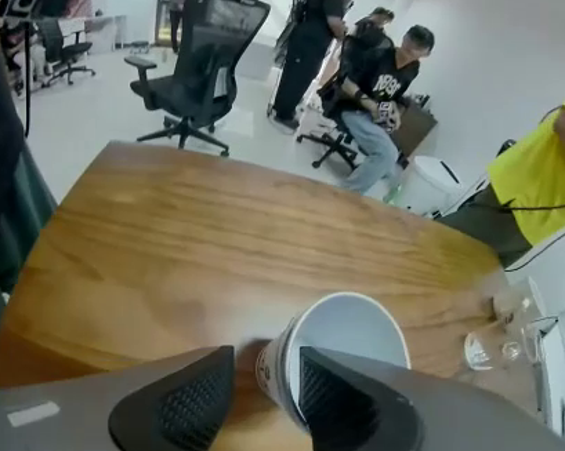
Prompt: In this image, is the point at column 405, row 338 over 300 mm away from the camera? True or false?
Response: false

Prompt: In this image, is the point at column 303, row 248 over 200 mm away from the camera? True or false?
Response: true

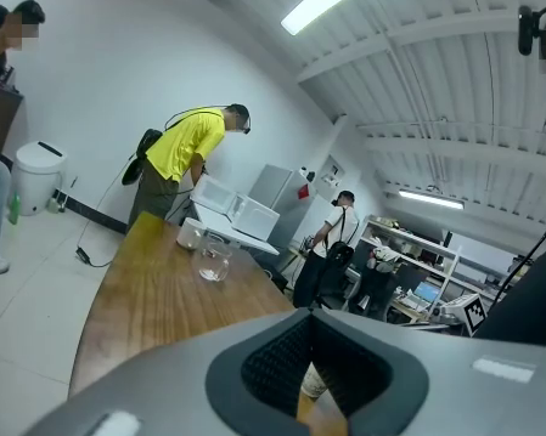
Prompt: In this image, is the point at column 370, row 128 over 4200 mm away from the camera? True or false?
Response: false

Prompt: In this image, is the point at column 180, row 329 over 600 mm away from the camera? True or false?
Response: false

